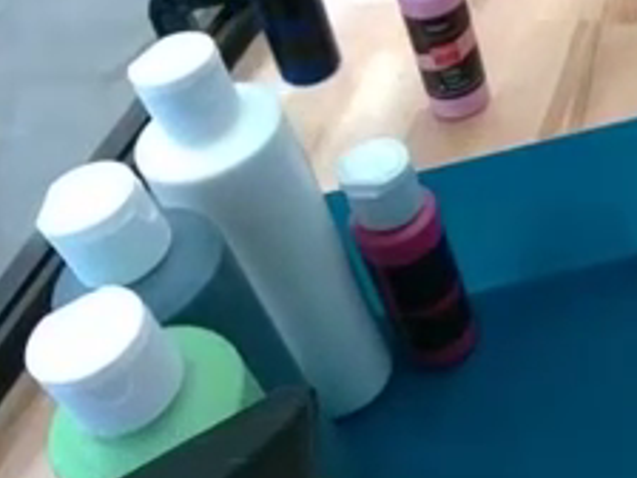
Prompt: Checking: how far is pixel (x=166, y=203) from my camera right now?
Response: About 29.9 cm

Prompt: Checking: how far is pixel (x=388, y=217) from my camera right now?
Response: About 32.6 cm

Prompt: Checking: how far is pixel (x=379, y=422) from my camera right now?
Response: About 37.2 cm

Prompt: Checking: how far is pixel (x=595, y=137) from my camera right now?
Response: About 35.2 cm

